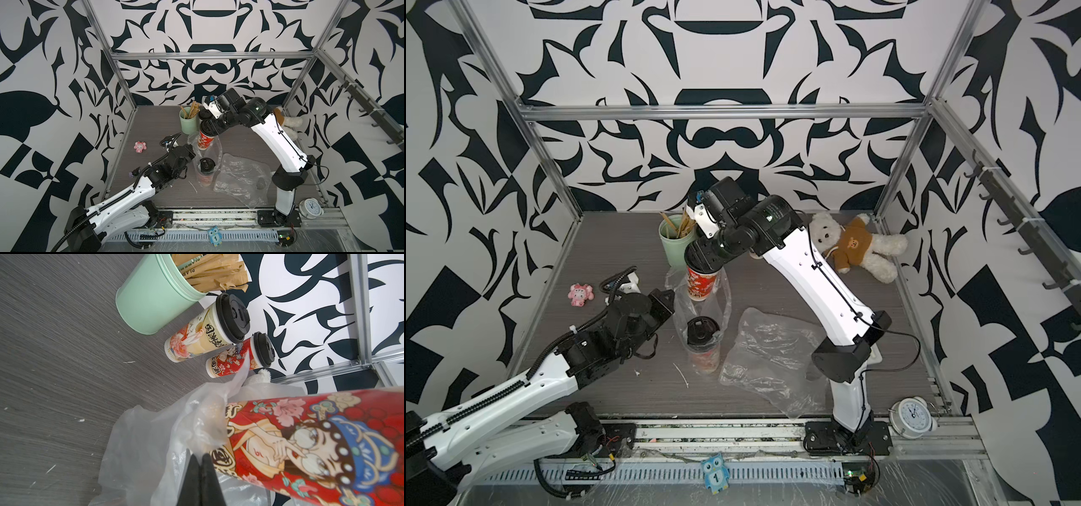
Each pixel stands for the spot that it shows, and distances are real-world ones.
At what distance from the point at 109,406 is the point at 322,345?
0.79 metres

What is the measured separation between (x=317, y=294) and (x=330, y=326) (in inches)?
5.83

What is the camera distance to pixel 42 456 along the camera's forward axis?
17.9 cm

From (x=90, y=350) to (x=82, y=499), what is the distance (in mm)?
191

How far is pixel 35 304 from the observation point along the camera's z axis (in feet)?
0.65

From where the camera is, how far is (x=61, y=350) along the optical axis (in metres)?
0.21

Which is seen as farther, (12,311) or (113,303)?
(113,303)

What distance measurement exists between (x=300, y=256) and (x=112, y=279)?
1.571 ft

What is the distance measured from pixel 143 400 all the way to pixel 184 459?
22.1 cm

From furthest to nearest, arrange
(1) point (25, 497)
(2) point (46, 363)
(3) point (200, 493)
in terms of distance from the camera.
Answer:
(2) point (46, 363) → (1) point (25, 497) → (3) point (200, 493)

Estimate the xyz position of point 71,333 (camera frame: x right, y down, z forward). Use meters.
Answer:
(-0.193, -0.064, 0.223)

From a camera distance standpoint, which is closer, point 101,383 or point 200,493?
point 200,493

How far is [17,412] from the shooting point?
0.17 m

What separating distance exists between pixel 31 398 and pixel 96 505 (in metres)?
0.15

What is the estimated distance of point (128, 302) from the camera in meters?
0.27

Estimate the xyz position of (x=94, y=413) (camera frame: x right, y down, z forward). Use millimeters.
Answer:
(-158, 46, 228)

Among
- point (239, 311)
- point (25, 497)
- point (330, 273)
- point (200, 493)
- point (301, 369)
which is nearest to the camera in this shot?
point (200, 493)

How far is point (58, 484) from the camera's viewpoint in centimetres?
18.5

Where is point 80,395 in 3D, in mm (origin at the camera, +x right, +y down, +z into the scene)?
(-174, 21, 218)

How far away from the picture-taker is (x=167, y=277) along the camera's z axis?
0.21 m

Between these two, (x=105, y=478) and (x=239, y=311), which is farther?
(x=239, y=311)

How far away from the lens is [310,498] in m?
0.09

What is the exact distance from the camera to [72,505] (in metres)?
0.19
